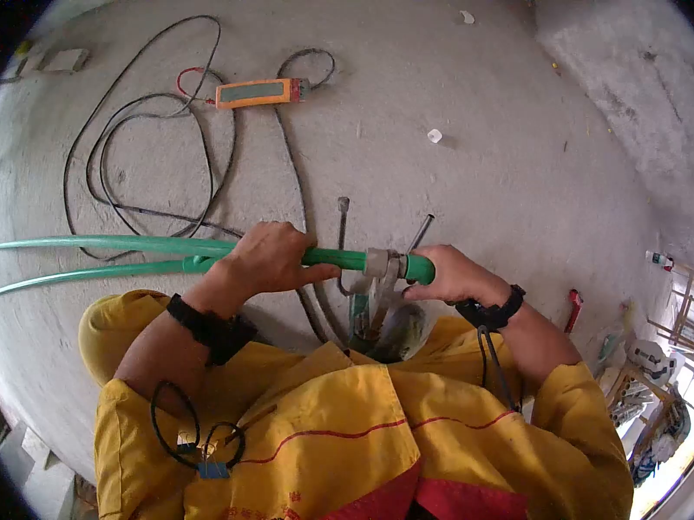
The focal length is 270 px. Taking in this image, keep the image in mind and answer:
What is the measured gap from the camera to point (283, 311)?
0.588 metres

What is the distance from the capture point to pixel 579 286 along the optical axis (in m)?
0.680

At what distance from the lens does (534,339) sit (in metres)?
0.273

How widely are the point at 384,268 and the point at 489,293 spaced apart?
5.70 inches

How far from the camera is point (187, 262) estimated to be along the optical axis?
505 millimetres

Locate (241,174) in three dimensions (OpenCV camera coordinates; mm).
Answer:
(-222, -181, 512)

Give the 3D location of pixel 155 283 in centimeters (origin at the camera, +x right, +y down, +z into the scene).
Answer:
(-46.6, 5.2, 52.5)

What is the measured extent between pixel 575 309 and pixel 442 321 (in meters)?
0.658

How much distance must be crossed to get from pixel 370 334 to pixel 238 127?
0.497 m

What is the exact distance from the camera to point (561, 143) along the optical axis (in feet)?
1.888

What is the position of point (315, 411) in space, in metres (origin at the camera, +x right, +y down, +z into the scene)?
(-0.029, 0.133, 0.208)

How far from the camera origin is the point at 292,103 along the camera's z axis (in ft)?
1.598

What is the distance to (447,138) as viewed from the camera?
0.545 m

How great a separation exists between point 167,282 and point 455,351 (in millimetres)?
634

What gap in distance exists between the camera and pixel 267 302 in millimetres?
587

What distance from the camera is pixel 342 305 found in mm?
605
